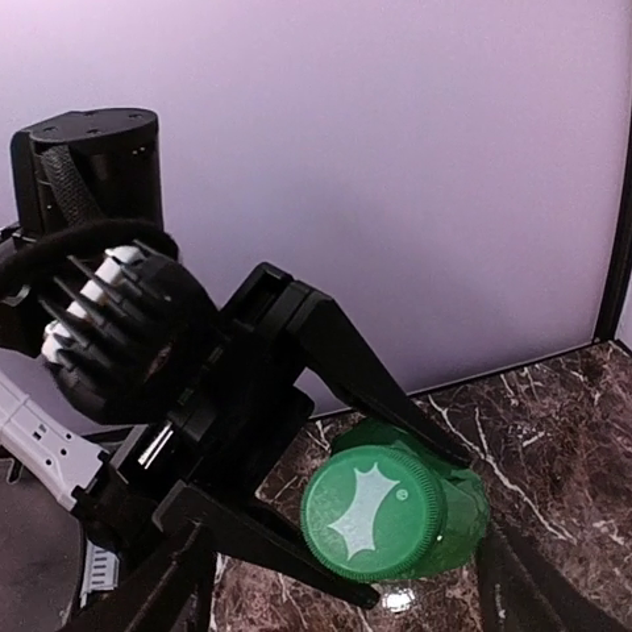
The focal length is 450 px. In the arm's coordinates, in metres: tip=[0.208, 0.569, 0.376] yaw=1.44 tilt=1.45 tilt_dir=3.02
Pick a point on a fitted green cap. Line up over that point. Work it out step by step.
Fitted green cap: pixel (374, 503)
Spot straight below the gripper: (347, 546)
Gap right in the image: about 0.007 m
Gap up in the image: about 0.001 m
Image right, in the arm's axes = (cos(yaw), sin(yaw)) = (cos(1.44), sin(1.44)) = (0.130, 0.991)
Image up, in the arm's axes = (-sin(yaw), cos(yaw)) = (-0.991, 0.130)
Move = gap right * image right + gap up * image up = 0.007 * (0.130, 0.991) + 0.001 * (-0.991, 0.130) = (0.000, 0.007) m
Target = tip + move = (0.208, 0.569) + (0.000, 0.007) = (0.208, 0.576) m
Length of the move = sqrt(0.000^2 + 0.007^2) = 0.007 m
Lined up to begin with (within 0.02 m)? 0.007 < 0.02, so yes
